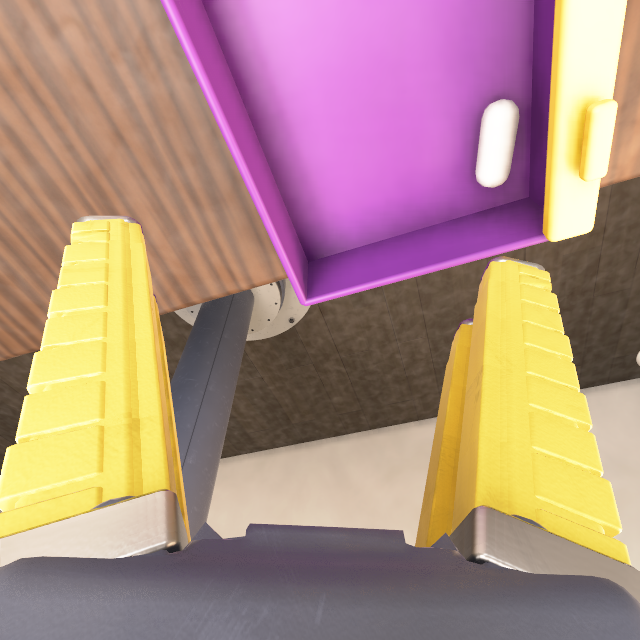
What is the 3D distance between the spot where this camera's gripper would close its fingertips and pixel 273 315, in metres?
1.08

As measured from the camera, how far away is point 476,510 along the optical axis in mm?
60

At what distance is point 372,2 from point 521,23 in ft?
0.37

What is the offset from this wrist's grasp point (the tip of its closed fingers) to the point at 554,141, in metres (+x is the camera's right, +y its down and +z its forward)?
(0.166, -0.111, 0.113)

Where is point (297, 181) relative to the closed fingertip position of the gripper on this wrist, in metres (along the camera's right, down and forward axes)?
(-0.020, -0.117, 0.204)

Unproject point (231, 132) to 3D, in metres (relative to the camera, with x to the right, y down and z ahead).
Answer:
(-0.062, -0.131, 0.260)

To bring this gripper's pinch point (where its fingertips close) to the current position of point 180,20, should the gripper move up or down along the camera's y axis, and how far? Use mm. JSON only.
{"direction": "up", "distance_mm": 164}

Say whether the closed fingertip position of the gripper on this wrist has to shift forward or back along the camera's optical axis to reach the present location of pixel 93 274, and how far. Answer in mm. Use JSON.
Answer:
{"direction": "back", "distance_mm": 49}

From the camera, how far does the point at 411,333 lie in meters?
1.46

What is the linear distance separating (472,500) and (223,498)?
6.720 feet

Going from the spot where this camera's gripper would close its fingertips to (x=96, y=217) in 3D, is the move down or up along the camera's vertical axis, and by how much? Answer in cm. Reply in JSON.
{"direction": "up", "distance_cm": 2.0}

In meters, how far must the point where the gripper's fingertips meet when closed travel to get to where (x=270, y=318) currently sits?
1.09

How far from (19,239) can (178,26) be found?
31.4 cm

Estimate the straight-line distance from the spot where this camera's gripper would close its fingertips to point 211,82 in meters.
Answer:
0.18

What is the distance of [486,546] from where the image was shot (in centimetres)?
5.5

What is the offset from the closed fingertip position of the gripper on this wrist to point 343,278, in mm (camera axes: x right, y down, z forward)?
(24, -27, 213)

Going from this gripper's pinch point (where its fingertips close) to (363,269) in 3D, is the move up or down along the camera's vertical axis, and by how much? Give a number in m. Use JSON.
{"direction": "up", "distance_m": 0.035}

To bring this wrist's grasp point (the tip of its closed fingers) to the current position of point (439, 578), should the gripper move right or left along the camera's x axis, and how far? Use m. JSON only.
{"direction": "right", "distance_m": 0.018}

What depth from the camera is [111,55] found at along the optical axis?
0.30 metres

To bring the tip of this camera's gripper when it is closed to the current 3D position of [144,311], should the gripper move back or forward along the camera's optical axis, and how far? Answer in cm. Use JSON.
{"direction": "back", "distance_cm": 5.6}
